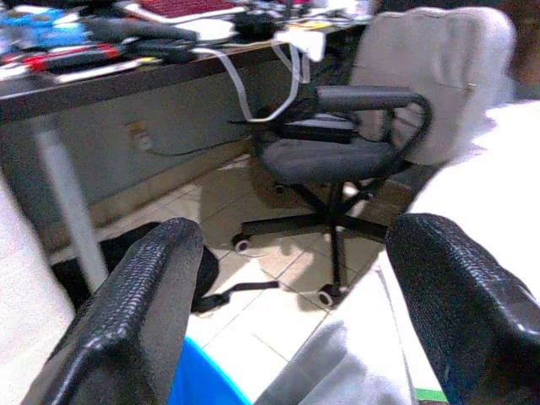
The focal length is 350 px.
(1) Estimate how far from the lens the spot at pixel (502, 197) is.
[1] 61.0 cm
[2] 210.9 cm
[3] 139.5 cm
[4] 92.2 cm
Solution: 1
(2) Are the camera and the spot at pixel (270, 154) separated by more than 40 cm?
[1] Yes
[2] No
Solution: 1
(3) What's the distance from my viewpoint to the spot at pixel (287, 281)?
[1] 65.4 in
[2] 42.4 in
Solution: 2
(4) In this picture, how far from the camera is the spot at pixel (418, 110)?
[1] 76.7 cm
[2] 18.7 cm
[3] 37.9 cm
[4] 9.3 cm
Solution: 1
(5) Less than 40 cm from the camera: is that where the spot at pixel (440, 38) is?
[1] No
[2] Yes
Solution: 1
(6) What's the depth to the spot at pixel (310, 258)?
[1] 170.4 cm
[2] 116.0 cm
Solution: 2
